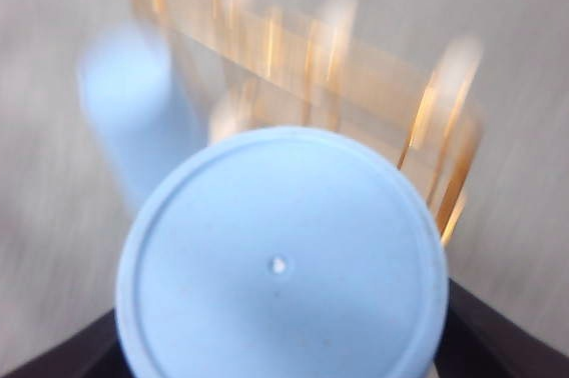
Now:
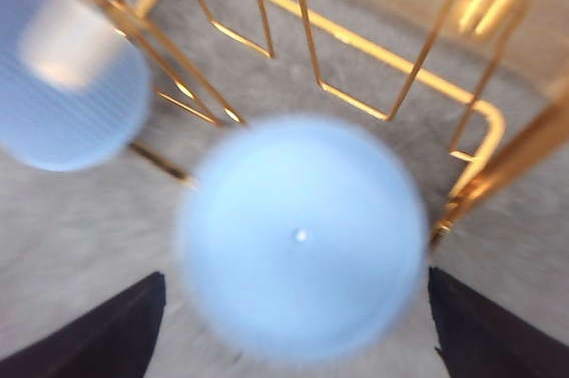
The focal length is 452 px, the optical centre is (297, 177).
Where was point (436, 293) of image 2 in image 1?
on the gripper
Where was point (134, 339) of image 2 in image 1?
on the gripper
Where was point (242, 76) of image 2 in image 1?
hidden
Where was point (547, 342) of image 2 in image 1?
on the gripper
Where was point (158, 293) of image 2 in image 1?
on the gripper
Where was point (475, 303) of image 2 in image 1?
on the gripper
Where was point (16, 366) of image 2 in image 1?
on the gripper
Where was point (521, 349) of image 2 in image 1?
on the gripper
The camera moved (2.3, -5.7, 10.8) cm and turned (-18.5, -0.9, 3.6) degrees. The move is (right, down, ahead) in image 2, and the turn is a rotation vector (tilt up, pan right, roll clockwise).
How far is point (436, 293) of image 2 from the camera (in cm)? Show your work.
Same point in image 1: it moves with the camera, so can't triangulate
Depth by eye: about 11.9 cm
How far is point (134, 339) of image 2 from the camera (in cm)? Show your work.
Same point in image 1: it moves with the camera, so can't triangulate
Depth by eye: about 10.4 cm
